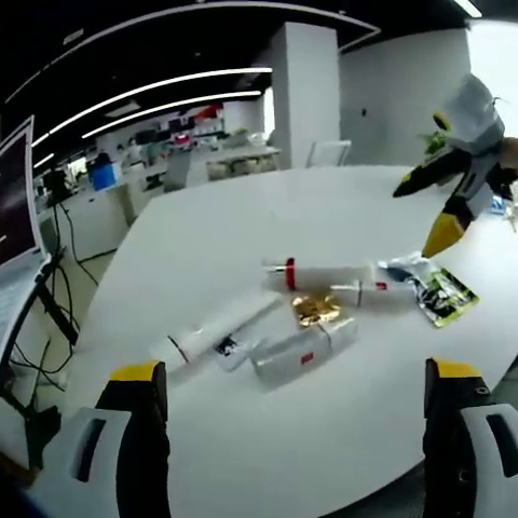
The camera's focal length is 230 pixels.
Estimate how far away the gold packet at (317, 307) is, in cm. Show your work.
Actual size ≈ 6.1 cm
Edges: (295, 313), (339, 302)
Size in pixels = sqrt((339 - 295)^2 + (313 - 302)^2) = 45 px
Distance = focal length * actual size / size in pixels = 230 * 6.1 / 45 = 31.2 cm
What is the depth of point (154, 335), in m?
0.27
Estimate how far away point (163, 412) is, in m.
0.07
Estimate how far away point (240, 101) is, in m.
4.29
